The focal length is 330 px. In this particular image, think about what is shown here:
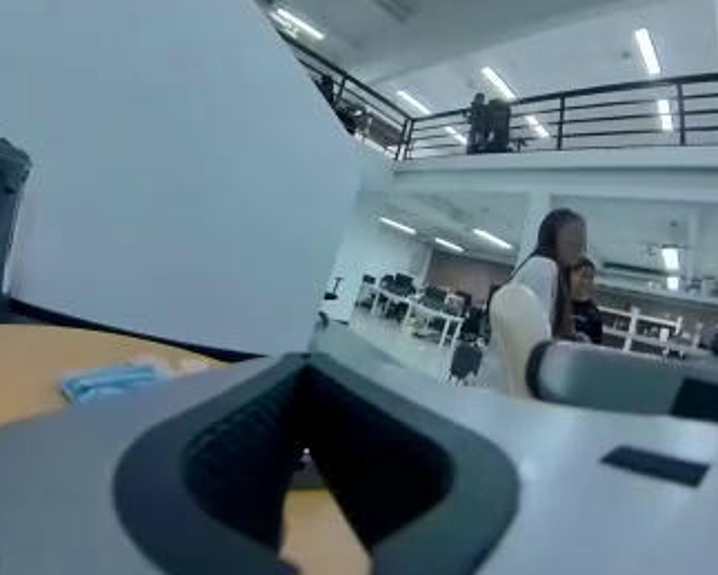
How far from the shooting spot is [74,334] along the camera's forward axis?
2.073ft

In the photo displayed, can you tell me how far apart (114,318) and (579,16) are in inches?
204.52

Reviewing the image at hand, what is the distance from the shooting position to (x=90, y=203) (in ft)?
5.065

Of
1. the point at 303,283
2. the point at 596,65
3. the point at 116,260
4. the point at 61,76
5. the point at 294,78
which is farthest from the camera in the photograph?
the point at 596,65

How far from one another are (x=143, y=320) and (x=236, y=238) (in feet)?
2.803

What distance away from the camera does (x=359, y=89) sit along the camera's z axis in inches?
165.27

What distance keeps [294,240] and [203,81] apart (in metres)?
1.373

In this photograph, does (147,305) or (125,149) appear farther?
(147,305)

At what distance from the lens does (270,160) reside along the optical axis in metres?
2.230

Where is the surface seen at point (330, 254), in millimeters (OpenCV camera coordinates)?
(-244, -279, 2864)

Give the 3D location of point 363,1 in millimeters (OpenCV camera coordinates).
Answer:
(212, -4497, 4081)

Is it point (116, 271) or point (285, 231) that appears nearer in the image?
point (116, 271)

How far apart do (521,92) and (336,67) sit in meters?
3.239

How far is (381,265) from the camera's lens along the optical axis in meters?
5.762

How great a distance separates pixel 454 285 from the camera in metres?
6.191

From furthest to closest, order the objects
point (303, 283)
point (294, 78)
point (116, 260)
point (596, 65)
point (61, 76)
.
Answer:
point (596, 65) → point (303, 283) → point (294, 78) → point (116, 260) → point (61, 76)

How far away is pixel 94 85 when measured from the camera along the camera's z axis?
1306mm

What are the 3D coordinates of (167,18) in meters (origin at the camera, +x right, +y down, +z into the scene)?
(-1.175, -1.613, 1.409)

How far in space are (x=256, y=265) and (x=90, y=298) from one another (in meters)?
1.168

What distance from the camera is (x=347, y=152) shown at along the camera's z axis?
2.687m

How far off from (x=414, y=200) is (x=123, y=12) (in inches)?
182.74

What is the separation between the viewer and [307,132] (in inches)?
92.92

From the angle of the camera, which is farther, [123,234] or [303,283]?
[303,283]
